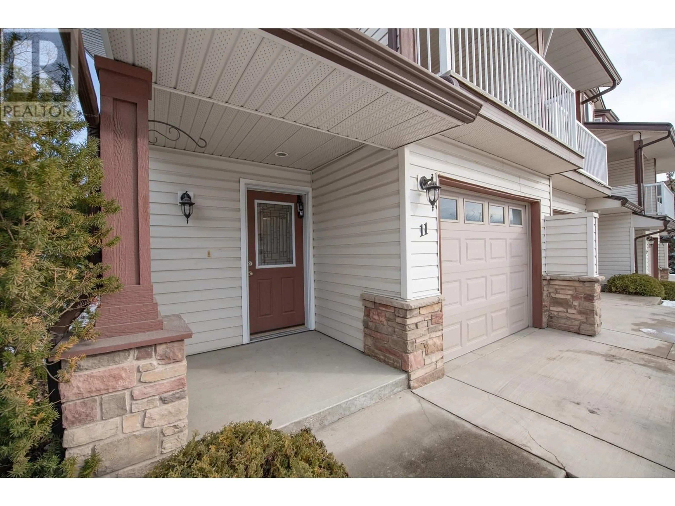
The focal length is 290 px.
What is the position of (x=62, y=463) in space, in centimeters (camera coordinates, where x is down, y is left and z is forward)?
(101, 132, 137)

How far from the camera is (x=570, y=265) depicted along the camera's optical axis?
4684 mm

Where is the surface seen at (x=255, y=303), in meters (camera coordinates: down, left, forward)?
(0.69, 1.12, 3.89)

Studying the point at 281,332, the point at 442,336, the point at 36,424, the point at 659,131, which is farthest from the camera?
the point at 659,131

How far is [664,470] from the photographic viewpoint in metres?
1.81

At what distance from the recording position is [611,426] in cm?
224

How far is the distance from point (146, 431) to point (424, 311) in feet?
7.99

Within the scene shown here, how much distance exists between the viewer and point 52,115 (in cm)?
137

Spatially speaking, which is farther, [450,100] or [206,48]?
[450,100]

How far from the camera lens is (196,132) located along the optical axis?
286 cm

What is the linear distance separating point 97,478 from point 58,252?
1.10m

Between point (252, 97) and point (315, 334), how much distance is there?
10.1 ft

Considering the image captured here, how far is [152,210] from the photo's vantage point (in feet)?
10.4

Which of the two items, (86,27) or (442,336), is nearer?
(86,27)

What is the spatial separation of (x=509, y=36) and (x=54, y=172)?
14.4ft

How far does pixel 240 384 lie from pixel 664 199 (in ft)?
45.0

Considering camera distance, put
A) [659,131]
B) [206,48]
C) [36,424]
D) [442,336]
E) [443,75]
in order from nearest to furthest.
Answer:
[36,424] → [206,48] → [443,75] → [442,336] → [659,131]

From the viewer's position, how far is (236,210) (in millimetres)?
3674

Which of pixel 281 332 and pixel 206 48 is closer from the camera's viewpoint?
pixel 206 48

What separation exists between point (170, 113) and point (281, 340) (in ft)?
9.22

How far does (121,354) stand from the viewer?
1511 millimetres

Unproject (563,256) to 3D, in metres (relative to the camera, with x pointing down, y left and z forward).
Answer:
(0.06, -3.75, 4.74)

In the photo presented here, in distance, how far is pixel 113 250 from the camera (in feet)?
5.20
